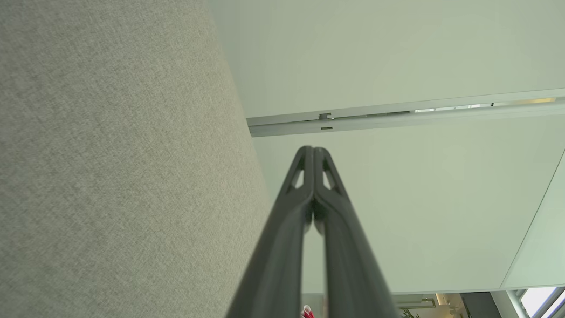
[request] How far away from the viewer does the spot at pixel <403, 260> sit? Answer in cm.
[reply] about 110.0cm
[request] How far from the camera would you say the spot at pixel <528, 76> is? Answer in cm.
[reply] about 60.3cm
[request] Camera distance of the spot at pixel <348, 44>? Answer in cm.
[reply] about 61.1cm
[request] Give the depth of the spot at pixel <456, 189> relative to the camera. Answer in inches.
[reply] about 33.2in
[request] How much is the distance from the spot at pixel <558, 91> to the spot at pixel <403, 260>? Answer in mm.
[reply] about 813mm
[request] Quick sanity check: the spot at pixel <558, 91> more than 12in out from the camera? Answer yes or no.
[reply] yes
